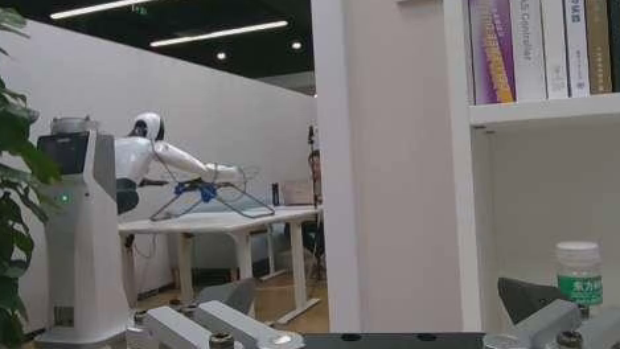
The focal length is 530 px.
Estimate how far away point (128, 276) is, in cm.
343.9
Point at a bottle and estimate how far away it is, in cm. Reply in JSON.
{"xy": [579, 257], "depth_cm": 49.4}
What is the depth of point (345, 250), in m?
0.800
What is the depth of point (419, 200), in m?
0.771
